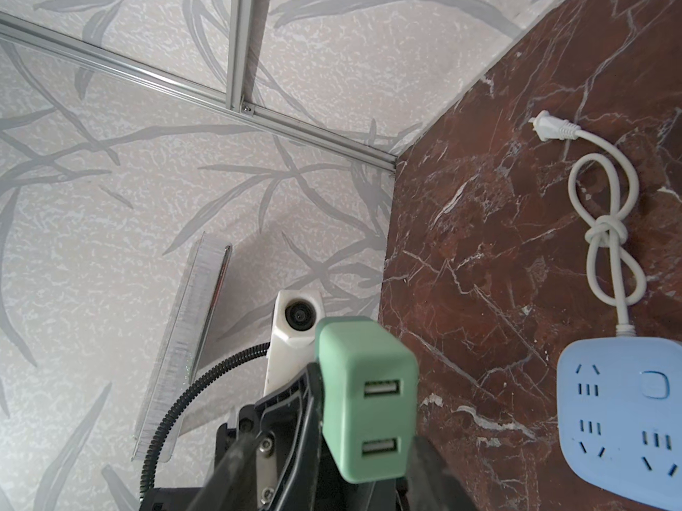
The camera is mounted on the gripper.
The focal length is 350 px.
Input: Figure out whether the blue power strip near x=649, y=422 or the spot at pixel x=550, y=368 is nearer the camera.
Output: Out of the spot at pixel x=550, y=368 and the blue power strip near x=649, y=422, closest to the camera is the blue power strip near x=649, y=422.
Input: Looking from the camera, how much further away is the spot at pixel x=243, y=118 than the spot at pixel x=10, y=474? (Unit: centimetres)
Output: Taking the spot at pixel x=10, y=474 as the reference, the spot at pixel x=243, y=118 is farther away by 24.5 centimeters.
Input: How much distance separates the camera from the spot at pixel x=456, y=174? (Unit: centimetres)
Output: The z-distance from the camera to the spot at pixel x=456, y=174 is 57.7 centimeters.
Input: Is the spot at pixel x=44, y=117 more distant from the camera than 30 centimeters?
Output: Yes
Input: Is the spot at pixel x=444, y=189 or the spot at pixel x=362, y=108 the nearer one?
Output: Of the spot at pixel x=444, y=189 and the spot at pixel x=362, y=108, the camera is closer to the spot at pixel x=444, y=189.
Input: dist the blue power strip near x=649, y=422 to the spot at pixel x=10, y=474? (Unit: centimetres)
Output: The direct distance between the blue power strip near x=649, y=422 and the spot at pixel x=10, y=474 works out to 83.6 centimeters.
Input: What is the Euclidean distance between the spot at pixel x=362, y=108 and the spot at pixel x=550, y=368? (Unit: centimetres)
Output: The vector from the spot at pixel x=362, y=108 to the spot at pixel x=550, y=368 has a length of 58.2 centimeters.
